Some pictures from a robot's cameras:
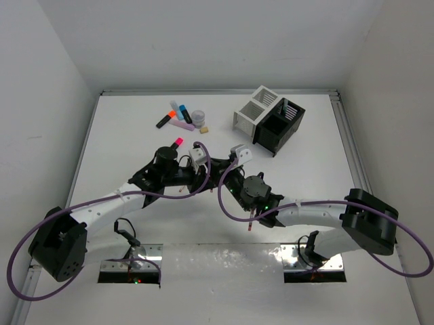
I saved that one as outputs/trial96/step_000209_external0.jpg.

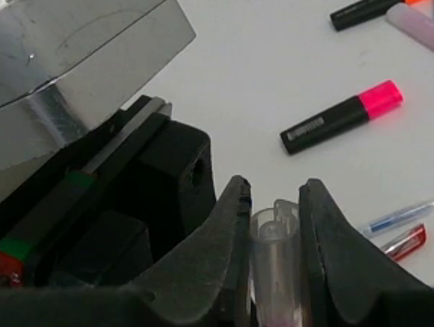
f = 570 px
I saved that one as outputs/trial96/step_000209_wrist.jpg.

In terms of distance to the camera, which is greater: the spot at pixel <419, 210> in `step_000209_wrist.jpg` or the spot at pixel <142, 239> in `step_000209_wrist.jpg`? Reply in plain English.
Between the spot at pixel <419, 210> in `step_000209_wrist.jpg` and the spot at pixel <142, 239> in `step_000209_wrist.jpg`, the object deeper in the scene is the spot at pixel <419, 210> in `step_000209_wrist.jpg`.

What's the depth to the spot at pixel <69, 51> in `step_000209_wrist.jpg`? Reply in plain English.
The spot at pixel <69, 51> in `step_000209_wrist.jpg` is at a depth of 3.4 in.

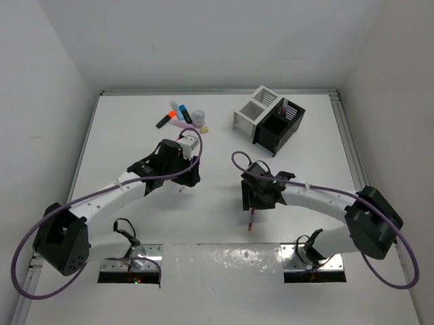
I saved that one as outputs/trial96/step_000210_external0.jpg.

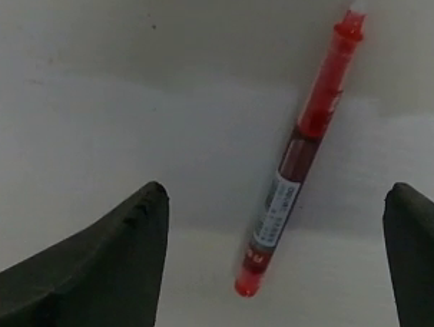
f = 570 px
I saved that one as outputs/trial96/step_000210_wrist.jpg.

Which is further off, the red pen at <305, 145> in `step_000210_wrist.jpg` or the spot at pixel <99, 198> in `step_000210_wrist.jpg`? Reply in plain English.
Between the spot at pixel <99, 198> in `step_000210_wrist.jpg` and the red pen at <305, 145> in `step_000210_wrist.jpg`, the one that lies farther from the camera is the spot at pixel <99, 198> in `step_000210_wrist.jpg`.

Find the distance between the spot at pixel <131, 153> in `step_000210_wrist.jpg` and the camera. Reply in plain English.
Relative to the camera, the spot at pixel <131, 153> in `step_000210_wrist.jpg` sits at a depth of 7.7 in.

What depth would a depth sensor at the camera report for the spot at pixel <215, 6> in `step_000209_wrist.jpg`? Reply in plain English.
The spot at pixel <215, 6> in `step_000209_wrist.jpg` appears at a camera distance of 25.7 in.

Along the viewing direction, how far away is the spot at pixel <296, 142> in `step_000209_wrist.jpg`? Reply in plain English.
The spot at pixel <296, 142> in `step_000209_wrist.jpg` has a depth from the camera of 18.1 in.

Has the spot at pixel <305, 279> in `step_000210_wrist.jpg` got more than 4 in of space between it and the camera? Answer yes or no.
Yes.

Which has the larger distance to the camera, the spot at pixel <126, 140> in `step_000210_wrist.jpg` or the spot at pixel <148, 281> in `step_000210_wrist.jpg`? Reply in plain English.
Seen from the camera, of the spot at pixel <126, 140> in `step_000210_wrist.jpg` and the spot at pixel <148, 281> in `step_000210_wrist.jpg` the further one is the spot at pixel <126, 140> in `step_000210_wrist.jpg`.

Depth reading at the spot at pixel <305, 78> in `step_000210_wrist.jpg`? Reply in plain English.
The distance from the camera to the spot at pixel <305, 78> in `step_000210_wrist.jpg` is 6.4 in.

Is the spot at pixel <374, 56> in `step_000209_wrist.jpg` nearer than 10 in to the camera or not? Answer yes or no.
No.

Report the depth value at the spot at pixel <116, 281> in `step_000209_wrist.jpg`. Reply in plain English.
The spot at pixel <116, 281> in `step_000209_wrist.jpg` appears at a camera distance of 5.0 in.

